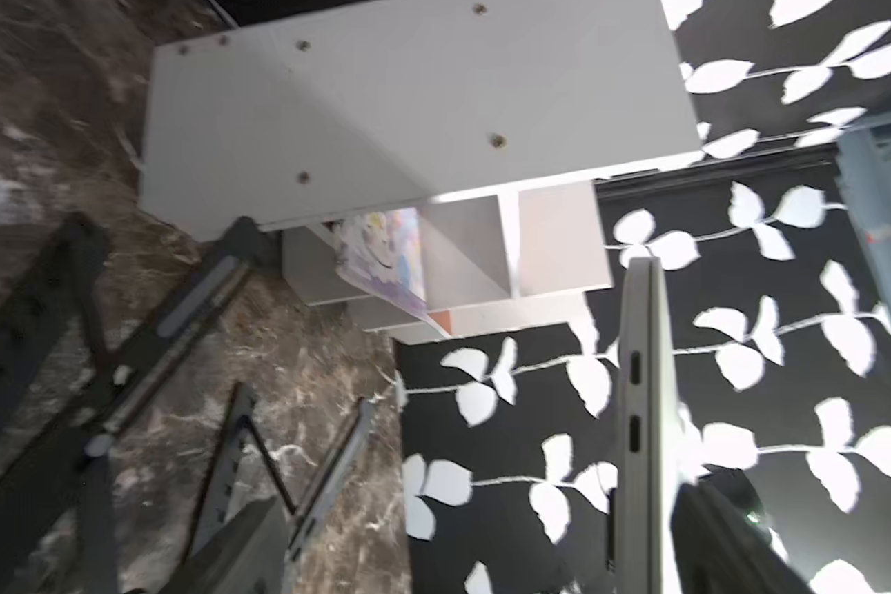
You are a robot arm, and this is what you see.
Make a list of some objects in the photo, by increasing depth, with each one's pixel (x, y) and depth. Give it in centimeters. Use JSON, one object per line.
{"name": "colorful book", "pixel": [379, 254], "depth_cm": 40.1}
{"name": "white wooden shelf", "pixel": [534, 265], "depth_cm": 59.2}

